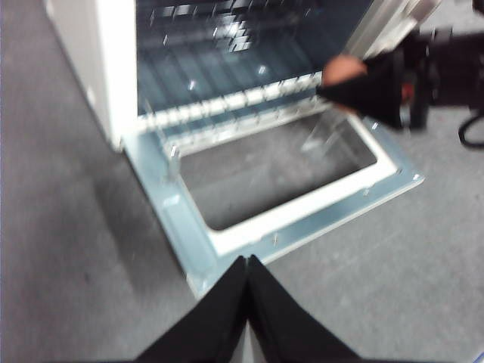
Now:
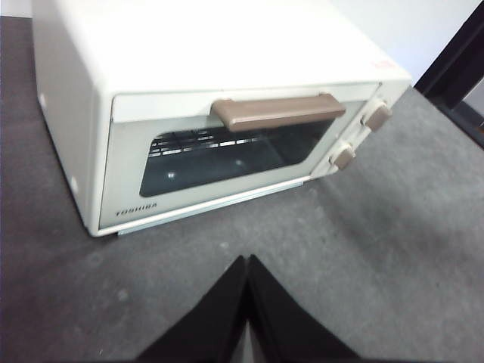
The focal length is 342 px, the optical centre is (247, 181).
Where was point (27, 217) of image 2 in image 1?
[50, 134]
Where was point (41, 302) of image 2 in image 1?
[74, 213]
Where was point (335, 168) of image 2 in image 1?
hidden
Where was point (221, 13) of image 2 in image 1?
out of view
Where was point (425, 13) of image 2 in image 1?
out of view
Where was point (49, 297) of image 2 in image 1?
[81, 209]
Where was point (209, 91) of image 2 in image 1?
out of view
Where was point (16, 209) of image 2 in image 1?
[38, 127]
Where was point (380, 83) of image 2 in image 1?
out of view
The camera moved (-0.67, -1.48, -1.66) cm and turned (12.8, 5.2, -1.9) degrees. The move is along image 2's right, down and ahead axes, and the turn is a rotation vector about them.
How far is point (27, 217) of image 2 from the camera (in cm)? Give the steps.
In image 1: (50, 134)
Lens distortion: small
Corrected for the turn = (50, 134) rotated by (-12.8, -5.2, 1.9) degrees = (9, 203)
Parallax in x = 9 - 27 = -18 px
Pixels from centre = 9 - 247 = -238 px
Depth = (focal length * move right - pixels from centre * move ahead) / parallax = (342 * (-0.67) - (-238) * (-1.66)) / (-18) = (-229.14 - 395.08) / (-18) = -624.22 / (-18) = 34.7 cm
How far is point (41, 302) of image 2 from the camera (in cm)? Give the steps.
In image 1: (74, 213)
Lens distortion: small
Corrected for the turn = (74, 213) rotated by (-12.8, -5.2, 1.9) degrees = (21, 290)
Parallax in x = 21 - 41 = -20 px
Pixels from centre = 21 - 247 = -226 px
Depth = (focal length * move right - pixels from centre * move ahead) / parallax = (342 * (-0.67) - (-226) * (-1.66)) / (-20) = (-229.14 - 375.16) / (-20) = -604.3 / (-20) = 30.2 cm
